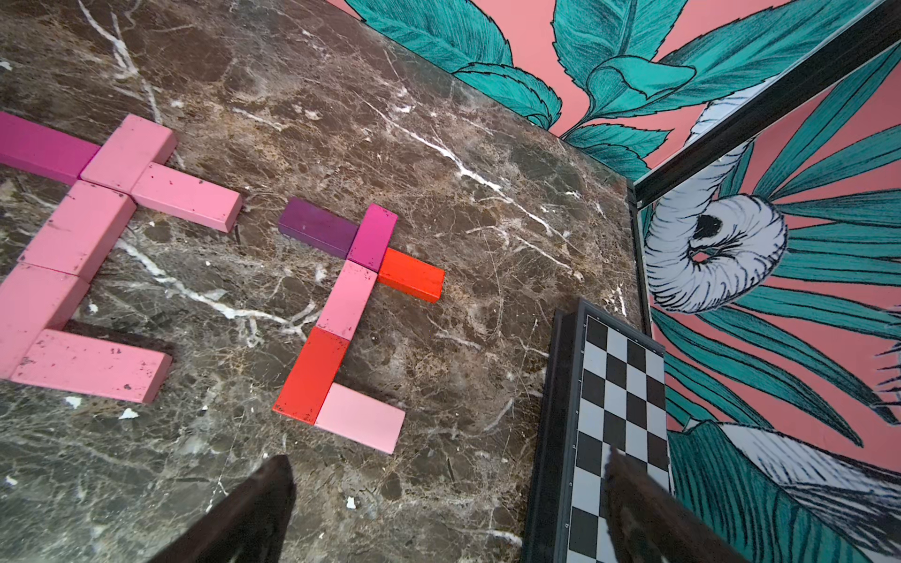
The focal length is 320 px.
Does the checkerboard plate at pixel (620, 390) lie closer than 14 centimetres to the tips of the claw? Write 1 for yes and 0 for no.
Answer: 0
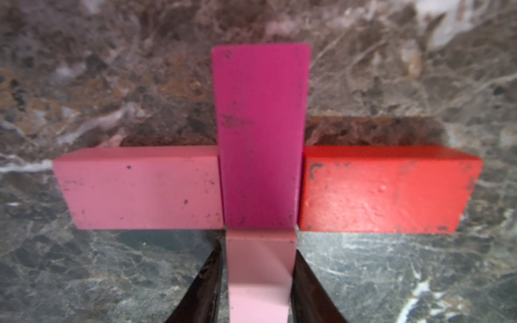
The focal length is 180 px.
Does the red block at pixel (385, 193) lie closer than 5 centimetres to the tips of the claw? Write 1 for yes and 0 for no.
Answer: 0
